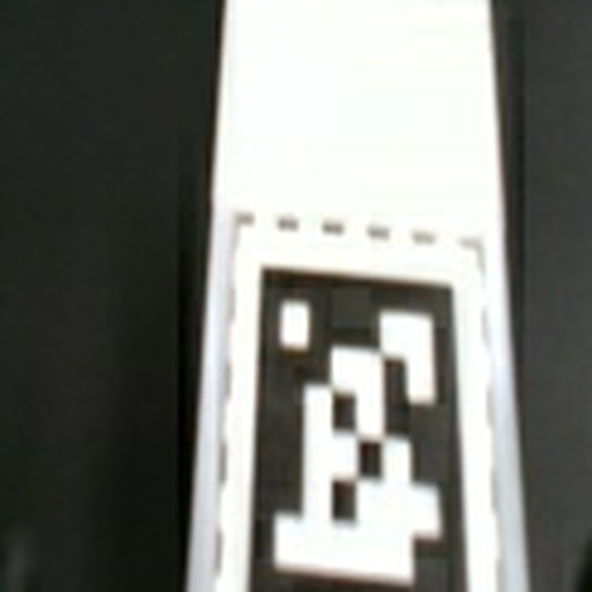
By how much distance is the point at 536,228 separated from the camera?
11.6 centimetres

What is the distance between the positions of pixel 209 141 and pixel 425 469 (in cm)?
5.8

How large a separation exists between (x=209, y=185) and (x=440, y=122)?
0.044 metres

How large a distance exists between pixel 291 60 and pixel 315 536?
32 millimetres

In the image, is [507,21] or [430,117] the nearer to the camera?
[430,117]

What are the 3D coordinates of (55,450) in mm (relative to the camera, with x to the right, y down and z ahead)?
(-33, 12, 103)

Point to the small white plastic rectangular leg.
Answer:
(353, 204)

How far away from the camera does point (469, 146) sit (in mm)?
83

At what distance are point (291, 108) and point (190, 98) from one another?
0.041 meters

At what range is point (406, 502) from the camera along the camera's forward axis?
0.232ft

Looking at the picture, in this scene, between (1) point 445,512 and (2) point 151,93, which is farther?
(2) point 151,93

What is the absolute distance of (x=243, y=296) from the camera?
0.076 metres

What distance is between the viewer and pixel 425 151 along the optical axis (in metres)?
0.082

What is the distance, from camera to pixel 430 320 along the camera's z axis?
0.076 metres

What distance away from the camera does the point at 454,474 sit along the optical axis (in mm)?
72

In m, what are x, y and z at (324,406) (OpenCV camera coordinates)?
(0.003, 0.006, 0.073)

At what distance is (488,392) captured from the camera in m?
0.074

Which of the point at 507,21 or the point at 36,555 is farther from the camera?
the point at 507,21
